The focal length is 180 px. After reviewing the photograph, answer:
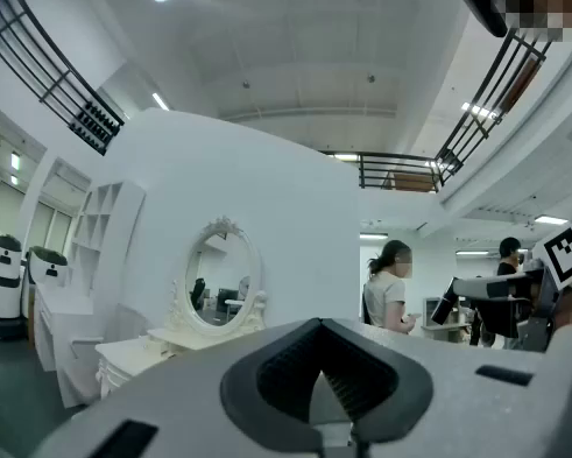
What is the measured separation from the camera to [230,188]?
1288 millimetres

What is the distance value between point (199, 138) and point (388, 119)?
504.2 cm

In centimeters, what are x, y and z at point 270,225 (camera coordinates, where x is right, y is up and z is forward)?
(-9.6, 2.2, 110.9)

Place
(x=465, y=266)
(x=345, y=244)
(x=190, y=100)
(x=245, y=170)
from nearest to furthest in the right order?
(x=345, y=244)
(x=245, y=170)
(x=465, y=266)
(x=190, y=100)

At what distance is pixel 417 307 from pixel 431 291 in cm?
53.1

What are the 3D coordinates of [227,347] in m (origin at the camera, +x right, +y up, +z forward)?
(-0.029, -0.055, 0.073)

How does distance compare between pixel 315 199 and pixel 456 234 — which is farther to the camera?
pixel 456 234

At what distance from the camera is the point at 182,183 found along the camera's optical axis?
143.4 cm

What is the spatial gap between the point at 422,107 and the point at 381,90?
3.700 ft

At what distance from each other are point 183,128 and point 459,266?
249.58 inches

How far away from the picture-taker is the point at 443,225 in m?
2.613

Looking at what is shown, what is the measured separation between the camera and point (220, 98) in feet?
14.314

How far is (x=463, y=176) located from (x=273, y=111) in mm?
4965

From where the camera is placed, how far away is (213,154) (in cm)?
147.3

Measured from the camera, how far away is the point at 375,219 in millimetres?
2838

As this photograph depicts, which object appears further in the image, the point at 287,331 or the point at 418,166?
the point at 418,166

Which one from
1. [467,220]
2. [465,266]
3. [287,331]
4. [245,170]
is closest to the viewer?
[287,331]

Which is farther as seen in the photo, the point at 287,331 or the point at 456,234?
the point at 456,234

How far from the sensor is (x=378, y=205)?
2.754 metres

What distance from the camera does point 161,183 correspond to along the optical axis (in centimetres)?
151.0

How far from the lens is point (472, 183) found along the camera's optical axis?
5.330 feet

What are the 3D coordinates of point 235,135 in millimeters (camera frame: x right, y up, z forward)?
(-472, 843, 1507)

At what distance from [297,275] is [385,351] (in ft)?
3.070
